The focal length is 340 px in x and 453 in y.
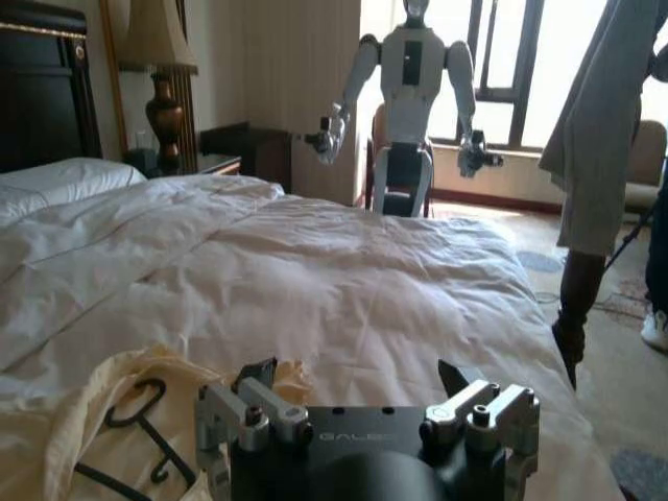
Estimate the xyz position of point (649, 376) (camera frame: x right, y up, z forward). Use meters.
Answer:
(1.467, -0.422, 1.585)

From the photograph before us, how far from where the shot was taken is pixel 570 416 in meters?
0.578

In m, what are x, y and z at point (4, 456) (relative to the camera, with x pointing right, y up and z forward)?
(-0.472, -0.212, 0.478)

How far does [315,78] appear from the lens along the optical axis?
3228mm

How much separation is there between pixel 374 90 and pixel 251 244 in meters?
2.833

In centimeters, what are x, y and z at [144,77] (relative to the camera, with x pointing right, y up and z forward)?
(-126.1, 87.6, 218.8)

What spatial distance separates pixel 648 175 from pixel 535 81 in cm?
129.7

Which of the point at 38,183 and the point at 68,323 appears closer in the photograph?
the point at 68,323

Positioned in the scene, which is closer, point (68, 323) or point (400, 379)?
point (400, 379)

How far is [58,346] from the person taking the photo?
0.693 metres

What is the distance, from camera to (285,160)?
3.307 metres

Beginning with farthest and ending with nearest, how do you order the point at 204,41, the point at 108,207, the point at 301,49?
the point at 301,49 > the point at 204,41 > the point at 108,207

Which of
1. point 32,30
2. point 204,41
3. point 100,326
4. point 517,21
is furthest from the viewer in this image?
point 517,21

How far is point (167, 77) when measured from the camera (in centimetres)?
210.2

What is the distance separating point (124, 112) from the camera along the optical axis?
2076mm

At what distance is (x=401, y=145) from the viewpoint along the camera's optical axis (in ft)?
5.526

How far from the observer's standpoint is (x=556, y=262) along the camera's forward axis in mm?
2628

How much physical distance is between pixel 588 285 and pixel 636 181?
307.5cm

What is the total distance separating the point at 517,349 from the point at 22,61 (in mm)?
2152

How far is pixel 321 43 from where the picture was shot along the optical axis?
3.154 meters

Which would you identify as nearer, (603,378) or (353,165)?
(603,378)

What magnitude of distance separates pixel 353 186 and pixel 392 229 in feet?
6.800

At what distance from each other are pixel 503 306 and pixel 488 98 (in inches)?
143.51
